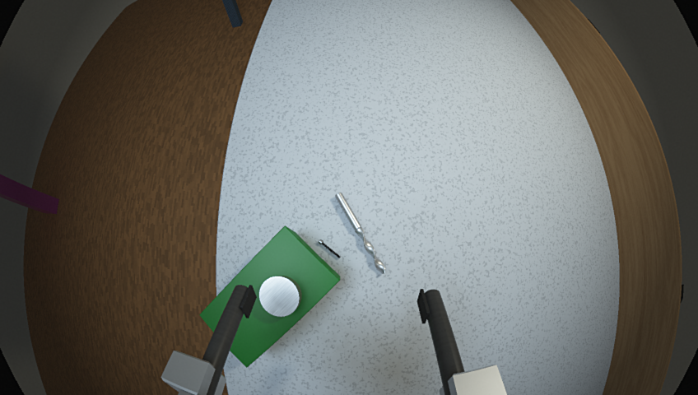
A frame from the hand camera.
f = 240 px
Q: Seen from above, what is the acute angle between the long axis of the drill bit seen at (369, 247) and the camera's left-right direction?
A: 60 degrees
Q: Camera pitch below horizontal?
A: 75 degrees
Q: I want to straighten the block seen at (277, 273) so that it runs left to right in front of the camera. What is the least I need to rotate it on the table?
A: 46 degrees
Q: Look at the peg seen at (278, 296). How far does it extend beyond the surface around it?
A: 12 millimetres
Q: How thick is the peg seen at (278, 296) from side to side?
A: 31 millimetres
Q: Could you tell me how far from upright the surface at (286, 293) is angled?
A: 90 degrees
